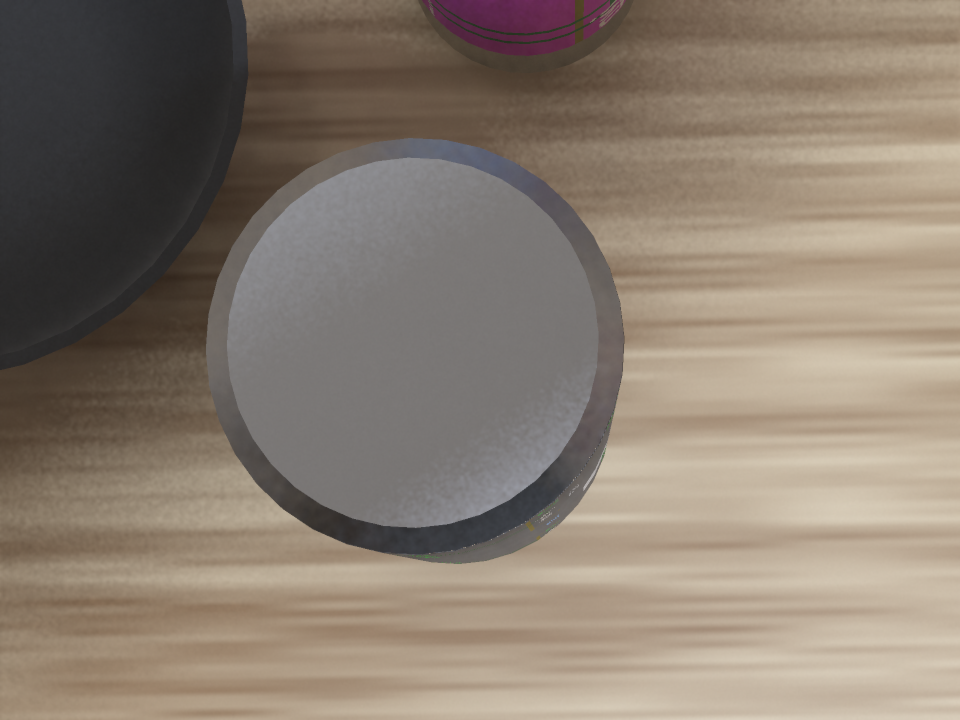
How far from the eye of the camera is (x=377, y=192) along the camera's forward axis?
0.323 metres

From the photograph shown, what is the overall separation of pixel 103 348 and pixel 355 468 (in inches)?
5.65

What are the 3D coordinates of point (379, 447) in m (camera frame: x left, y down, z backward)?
(0.016, 0.014, -0.319)

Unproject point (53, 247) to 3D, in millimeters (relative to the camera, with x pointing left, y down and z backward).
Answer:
(92, -24, -444)

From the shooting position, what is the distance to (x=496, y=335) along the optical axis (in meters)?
0.320

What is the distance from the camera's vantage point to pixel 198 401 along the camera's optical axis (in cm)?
44.4

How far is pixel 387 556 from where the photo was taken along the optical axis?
1.440 ft

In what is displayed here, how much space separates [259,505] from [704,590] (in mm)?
96

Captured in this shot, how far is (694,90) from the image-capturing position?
0.447 metres

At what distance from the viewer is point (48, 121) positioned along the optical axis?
1.472 ft

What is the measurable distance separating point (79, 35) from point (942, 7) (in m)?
0.188

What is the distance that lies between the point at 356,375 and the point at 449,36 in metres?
0.142

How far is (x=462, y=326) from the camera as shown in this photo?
32.0 centimetres

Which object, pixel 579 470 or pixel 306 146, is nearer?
pixel 579 470

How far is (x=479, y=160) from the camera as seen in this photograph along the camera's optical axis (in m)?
0.325

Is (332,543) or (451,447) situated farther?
(332,543)
